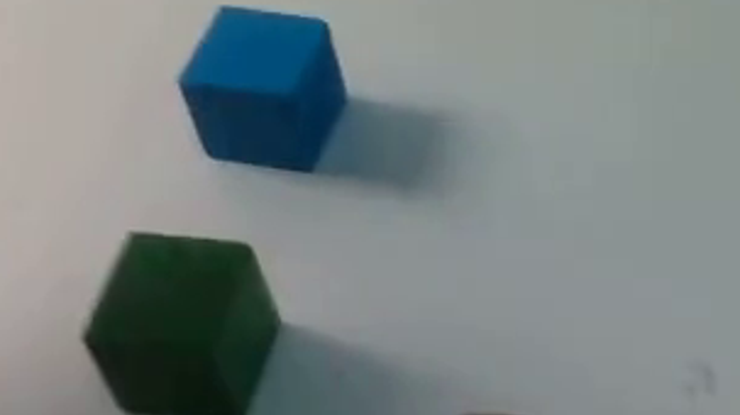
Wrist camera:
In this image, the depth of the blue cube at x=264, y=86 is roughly 62.0 cm.
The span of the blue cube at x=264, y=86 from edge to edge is 7.1 cm.
